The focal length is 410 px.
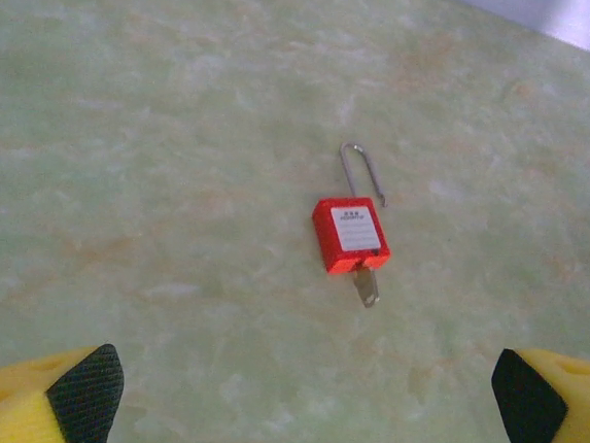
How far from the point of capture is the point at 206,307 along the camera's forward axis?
0.751 feet

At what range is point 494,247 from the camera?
312 millimetres

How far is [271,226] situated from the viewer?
0.871 feet

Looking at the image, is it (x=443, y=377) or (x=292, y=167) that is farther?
(x=292, y=167)

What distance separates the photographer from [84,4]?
0.31m

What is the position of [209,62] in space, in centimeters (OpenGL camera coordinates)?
(-6.8, 12.7, -32.1)

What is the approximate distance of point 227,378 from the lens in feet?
0.70

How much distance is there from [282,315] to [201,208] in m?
0.08

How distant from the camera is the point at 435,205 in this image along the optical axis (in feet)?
1.03

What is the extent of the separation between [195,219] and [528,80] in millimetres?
414

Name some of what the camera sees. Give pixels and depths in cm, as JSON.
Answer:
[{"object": "silver key", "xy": [366, 287], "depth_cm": 25.2}, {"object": "red padlock", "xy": [350, 236], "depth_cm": 25.3}]

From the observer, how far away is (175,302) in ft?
0.74

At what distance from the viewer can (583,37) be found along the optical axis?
51.7 centimetres

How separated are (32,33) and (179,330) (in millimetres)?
238

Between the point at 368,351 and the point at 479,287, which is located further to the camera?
the point at 479,287

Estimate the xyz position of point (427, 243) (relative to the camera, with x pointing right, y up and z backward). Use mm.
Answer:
(98, -16, -295)

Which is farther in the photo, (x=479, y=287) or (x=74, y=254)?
(x=479, y=287)

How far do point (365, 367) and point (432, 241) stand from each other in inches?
4.38
